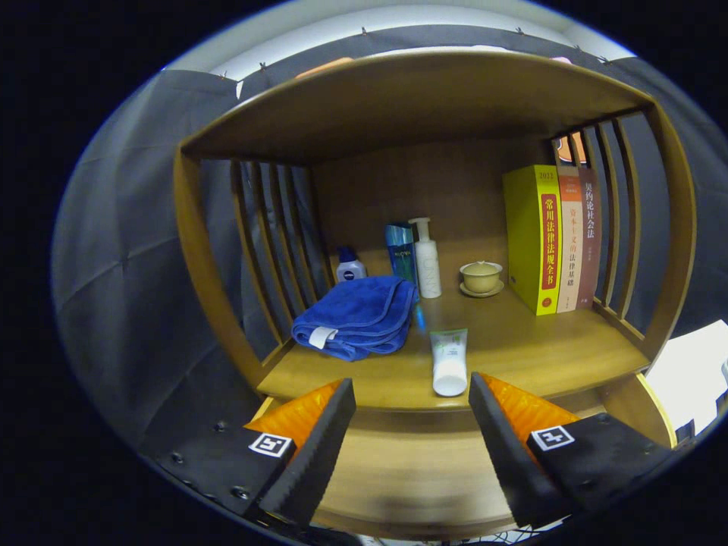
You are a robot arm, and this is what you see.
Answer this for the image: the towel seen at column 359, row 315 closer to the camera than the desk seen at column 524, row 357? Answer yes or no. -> no
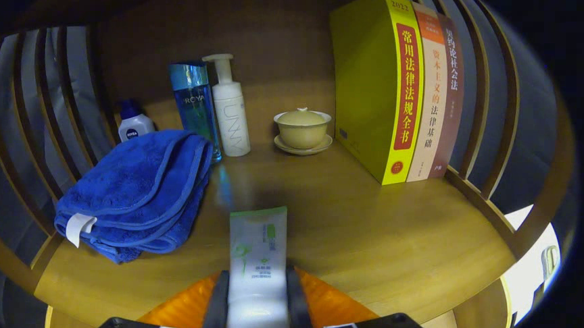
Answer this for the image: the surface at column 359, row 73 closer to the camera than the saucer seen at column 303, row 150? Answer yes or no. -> yes
